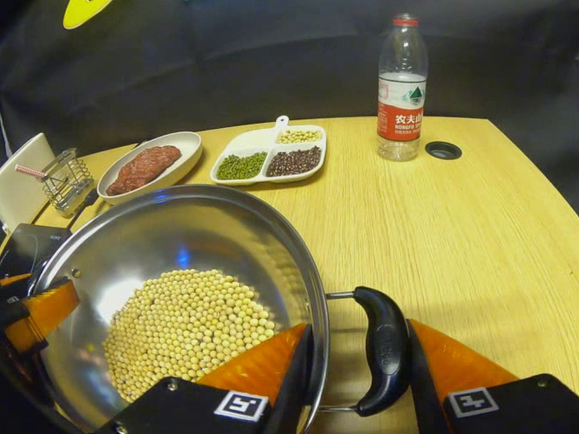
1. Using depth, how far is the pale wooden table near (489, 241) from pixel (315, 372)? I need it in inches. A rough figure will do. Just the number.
8
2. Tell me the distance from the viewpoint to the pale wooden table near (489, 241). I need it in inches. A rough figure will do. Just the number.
8
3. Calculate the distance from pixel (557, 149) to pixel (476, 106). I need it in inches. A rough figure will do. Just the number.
9
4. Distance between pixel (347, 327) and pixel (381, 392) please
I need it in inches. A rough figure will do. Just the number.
4
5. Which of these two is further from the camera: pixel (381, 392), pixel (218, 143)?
pixel (218, 143)
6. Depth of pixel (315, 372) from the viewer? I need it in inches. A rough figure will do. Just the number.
4
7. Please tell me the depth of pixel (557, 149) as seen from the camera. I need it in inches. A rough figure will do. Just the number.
14
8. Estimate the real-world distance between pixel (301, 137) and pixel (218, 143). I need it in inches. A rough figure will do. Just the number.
7
